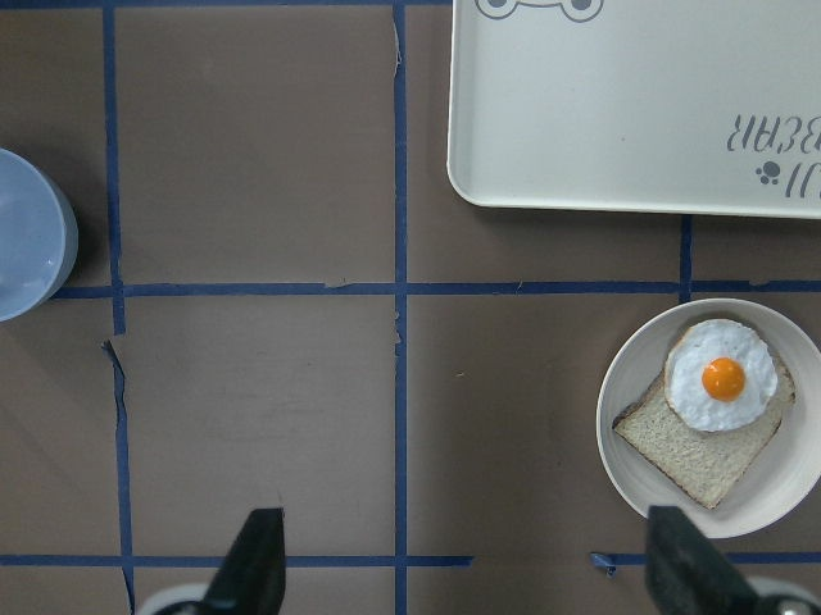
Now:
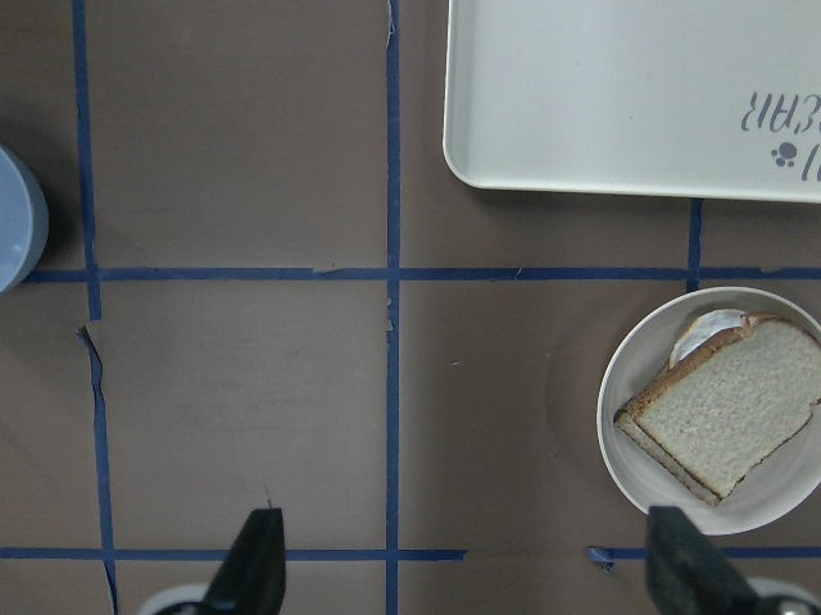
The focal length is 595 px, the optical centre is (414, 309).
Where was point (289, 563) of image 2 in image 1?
[300, 568]
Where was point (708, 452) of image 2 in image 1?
[704, 457]
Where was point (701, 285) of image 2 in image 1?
[692, 297]
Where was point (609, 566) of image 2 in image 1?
[612, 571]
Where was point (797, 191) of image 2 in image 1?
[781, 207]
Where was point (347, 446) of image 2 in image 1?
[357, 454]
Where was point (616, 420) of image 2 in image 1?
[615, 427]
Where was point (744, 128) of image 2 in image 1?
[730, 149]
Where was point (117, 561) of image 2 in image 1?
[135, 568]
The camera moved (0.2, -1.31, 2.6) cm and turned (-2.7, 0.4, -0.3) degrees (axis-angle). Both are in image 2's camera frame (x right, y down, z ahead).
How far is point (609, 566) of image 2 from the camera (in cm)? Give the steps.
Match in image 1: (612, 571)
Lens distortion: small
With the camera's turn undone = (612, 571) rotated by (2.7, -0.4, 0.3) degrees = (602, 539)
Shift in y = 539 - 566 = -27 px
Pixels from centre = 539 - 309 = 230 px
Depth = (focal length * move down - pixels from centre * move ahead) / shift = (595 * (-1.31) - 230 * 2.6) / (-27) = (-779.45 - 598) / (-27) = -1377.45 / (-27) = 51.0 cm
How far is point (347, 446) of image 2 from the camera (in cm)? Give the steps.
Match in image 1: (357, 454)
Lens distortion: small
With the camera's turn undone = (357, 454) rotated by (2.7, -0.4, 0.3) degrees = (353, 424)
Shift in y = 424 - 446 = -22 px
Pixels from centre = 424 - 309 = 115 px
Depth = (focal length * move down - pixels from centre * move ahead) / shift = (595 * (-1.31) - 115 * 2.6) / (-22) = (-779.45 - 299) / (-22) = -1078.45 / (-22) = 49.0 cm
